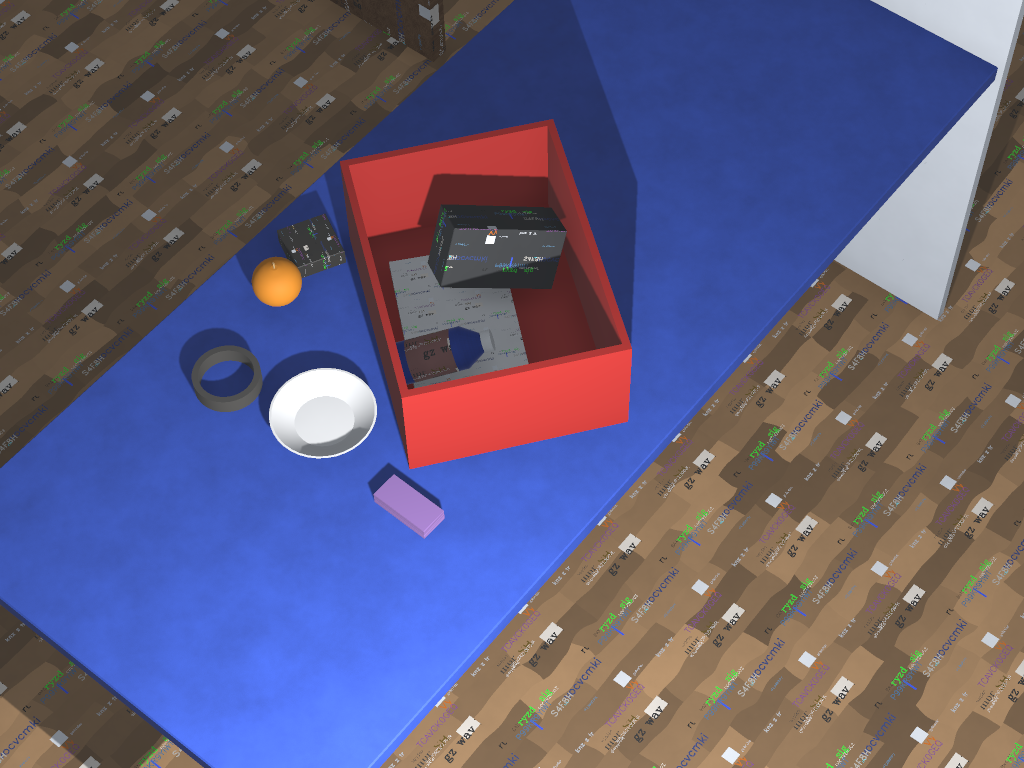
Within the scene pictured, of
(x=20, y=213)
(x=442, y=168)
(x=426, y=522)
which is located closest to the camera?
(x=426, y=522)

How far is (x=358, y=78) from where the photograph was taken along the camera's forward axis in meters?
3.94

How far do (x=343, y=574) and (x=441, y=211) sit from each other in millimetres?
516

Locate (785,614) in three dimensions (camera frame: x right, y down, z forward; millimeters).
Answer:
(441, 372, 3277)

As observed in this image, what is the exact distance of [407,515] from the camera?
2.62 m

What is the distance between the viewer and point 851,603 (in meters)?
3.29

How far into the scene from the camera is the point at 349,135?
3.86 metres

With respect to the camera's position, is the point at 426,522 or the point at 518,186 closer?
the point at 426,522

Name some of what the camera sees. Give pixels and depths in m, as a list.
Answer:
- block [409,506]: 2.632 m
- box [496,247]: 2.751 m

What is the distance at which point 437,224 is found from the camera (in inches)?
109.03

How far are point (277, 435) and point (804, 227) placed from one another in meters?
0.81

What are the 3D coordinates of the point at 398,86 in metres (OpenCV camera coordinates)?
(-0.220, -0.575, 3.931)

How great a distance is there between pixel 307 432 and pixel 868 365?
1.22m

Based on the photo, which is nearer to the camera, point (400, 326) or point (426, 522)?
point (426, 522)

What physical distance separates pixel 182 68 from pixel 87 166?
29.2 centimetres

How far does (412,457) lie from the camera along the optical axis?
2665 mm

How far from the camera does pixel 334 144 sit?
385.1cm

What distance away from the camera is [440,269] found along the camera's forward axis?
276.0 cm
